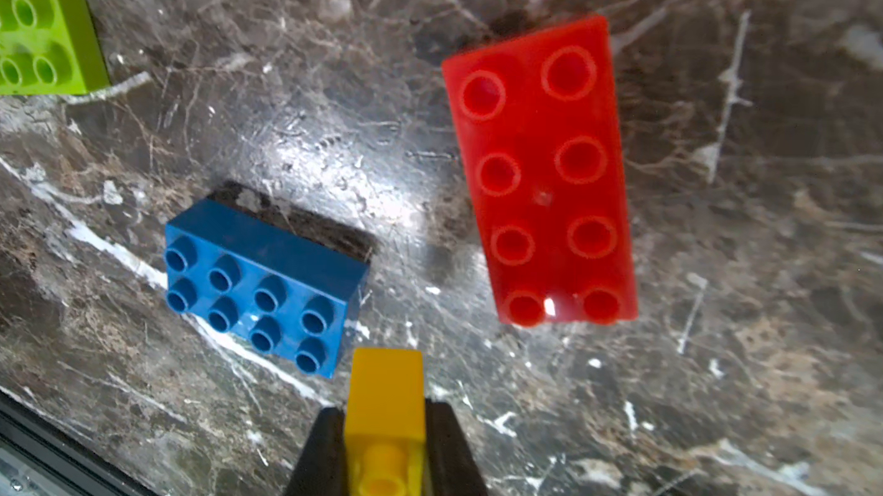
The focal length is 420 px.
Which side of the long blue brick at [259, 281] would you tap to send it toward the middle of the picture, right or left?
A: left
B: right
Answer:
A
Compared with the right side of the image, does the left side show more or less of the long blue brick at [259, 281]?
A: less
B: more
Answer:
B
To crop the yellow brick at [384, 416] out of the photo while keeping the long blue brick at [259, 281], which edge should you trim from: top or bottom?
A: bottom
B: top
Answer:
A
